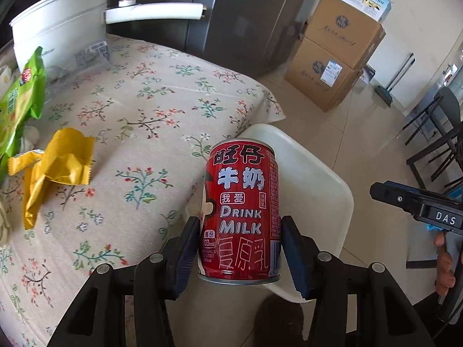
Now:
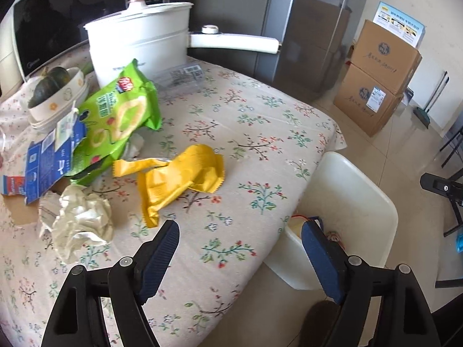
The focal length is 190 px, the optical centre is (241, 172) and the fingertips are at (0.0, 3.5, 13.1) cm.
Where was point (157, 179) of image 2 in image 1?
[37, 174]
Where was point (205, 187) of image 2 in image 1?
[73, 179]
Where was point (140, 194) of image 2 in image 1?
[25, 192]
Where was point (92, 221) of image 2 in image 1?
out of view
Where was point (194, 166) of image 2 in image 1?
[51, 155]
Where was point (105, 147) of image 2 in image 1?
[4, 145]
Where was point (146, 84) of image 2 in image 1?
[40, 71]
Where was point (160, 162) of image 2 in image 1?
[38, 155]
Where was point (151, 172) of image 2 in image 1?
[35, 166]
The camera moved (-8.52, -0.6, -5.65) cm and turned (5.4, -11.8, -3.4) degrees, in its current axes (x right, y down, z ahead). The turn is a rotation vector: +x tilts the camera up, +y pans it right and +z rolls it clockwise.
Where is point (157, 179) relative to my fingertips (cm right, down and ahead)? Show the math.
Same point in image 1: (37, 174)
Lens distortion: too large to triangulate
Estimated depth ≈ 19.7 cm
Right of the camera ≈ -9.3 cm
Down from the camera ≈ 0.8 cm
From the fingertips = (right, down, depth) − fingertips = (-9.3, 0.8, 19.7) − (0.0, 3.5, 13.1) = (-9.3, -2.7, 6.6) cm
Would closing now pinch that exact spot? no
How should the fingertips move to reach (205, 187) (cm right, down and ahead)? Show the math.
Same point in image 1: (73, 179)
Lens distortion: too large to triangulate
Estimated depth ≈ 20.5 cm
Right of the camera = (x − centre x) × depth ÷ focal length = (205 − 241) × 20.5 ÷ 190 = -3.9 cm
Down from the camera = (y − centre y) × depth ÷ focal length = (187 − 172) × 20.5 ÷ 190 = 1.6 cm
From the fingertips = (right, down, depth) − fingertips = (-3.9, 1.6, 20.5) − (0.0, 3.5, 13.1) = (-3.9, -1.9, 7.4) cm
Would closing now pinch that exact spot? no
